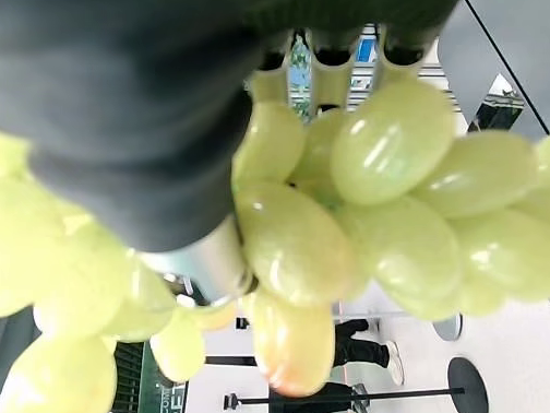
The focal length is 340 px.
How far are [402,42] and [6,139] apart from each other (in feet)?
0.343

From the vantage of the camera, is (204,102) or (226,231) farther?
(226,231)

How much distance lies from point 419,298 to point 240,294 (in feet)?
0.153

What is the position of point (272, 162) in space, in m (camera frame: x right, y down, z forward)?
(-0.001, -0.012, 0.098)

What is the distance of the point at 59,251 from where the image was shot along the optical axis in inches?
3.61

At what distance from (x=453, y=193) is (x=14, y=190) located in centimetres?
11.2

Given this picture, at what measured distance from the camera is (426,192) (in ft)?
0.296

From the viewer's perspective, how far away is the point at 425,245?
0.277 feet

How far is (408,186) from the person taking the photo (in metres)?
0.084

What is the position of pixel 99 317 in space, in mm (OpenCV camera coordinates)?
(-49, 31, 96)

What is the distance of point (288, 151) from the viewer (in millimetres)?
98

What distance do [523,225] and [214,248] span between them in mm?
77

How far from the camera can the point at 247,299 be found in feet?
0.307

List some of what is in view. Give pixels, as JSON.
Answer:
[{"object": "grapes", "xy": [382, 212]}]

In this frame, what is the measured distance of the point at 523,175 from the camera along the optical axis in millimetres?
84

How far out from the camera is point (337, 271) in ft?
0.270

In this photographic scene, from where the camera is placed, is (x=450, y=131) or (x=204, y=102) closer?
(x=204, y=102)
